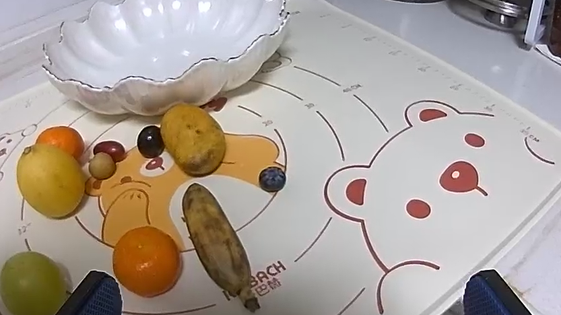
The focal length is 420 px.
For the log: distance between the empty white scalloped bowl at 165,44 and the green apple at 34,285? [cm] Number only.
37.8
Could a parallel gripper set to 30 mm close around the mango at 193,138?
no
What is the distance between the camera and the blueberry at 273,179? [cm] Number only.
32.0
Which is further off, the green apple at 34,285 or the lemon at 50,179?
lemon
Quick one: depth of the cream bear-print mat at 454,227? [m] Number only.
0.292
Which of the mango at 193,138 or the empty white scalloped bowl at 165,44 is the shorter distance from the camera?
mango
